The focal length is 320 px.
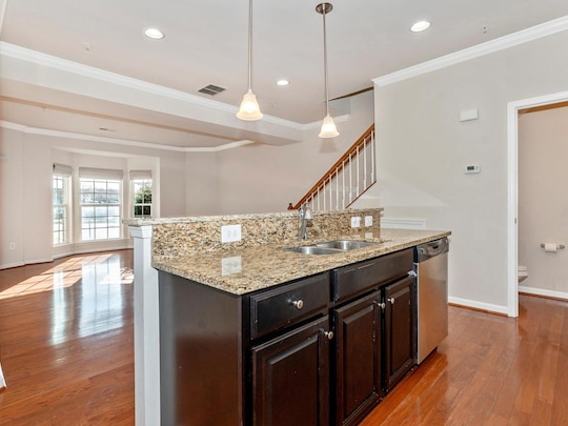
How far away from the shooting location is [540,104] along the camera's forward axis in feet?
9.91

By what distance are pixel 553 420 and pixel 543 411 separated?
7cm

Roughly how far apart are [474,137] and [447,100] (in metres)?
0.54

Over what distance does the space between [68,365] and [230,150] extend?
6730 mm

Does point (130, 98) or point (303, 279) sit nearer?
point (303, 279)

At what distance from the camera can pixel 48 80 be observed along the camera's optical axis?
3.45m

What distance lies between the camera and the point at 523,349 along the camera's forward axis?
8.29ft

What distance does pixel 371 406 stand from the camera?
5.77 ft

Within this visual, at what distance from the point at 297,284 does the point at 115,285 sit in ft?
14.0

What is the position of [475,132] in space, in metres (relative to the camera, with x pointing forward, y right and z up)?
(3.39, 2.07, 0.87)

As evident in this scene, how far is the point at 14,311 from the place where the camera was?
11.4 ft

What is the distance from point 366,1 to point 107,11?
2.19 metres

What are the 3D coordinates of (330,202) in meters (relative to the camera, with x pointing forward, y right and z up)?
(5.54, 0.82, 0.19)

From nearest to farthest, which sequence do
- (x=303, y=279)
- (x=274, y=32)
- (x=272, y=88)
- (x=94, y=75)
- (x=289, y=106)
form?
1. (x=303, y=279)
2. (x=274, y=32)
3. (x=94, y=75)
4. (x=272, y=88)
5. (x=289, y=106)

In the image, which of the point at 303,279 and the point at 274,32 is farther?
the point at 274,32

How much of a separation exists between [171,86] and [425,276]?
13.0ft

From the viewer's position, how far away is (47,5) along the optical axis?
260 cm

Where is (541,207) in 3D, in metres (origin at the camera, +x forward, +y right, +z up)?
(3.84, 3.12, 0.06)

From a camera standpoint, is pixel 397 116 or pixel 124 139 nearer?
pixel 397 116

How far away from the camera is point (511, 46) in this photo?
3.15 m

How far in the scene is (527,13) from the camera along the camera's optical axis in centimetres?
276

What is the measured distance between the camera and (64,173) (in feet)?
23.0

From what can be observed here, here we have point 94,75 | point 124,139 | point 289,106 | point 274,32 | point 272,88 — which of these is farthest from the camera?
point 124,139
